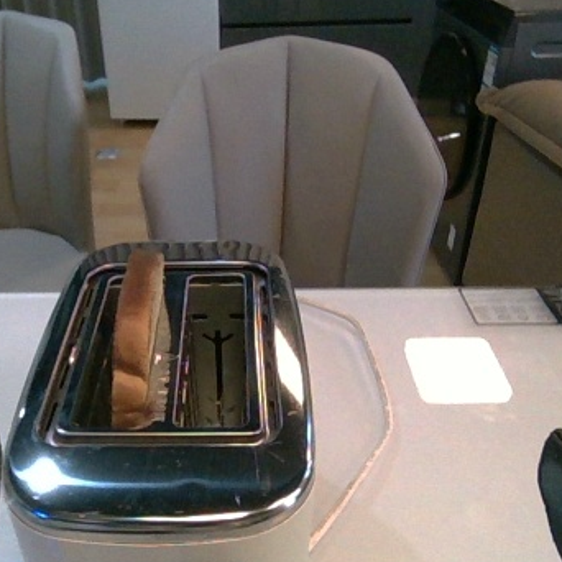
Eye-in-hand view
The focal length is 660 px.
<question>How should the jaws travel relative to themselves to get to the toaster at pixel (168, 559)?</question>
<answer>Left by 2.9 cm; down by 17.0 cm; forward by 11.4 cm.</answer>
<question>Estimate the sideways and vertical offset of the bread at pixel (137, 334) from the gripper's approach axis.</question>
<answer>Left by 4.9 cm; down by 11.3 cm.</answer>
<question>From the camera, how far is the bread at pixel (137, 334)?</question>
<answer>Roughly 33.6 cm.</answer>
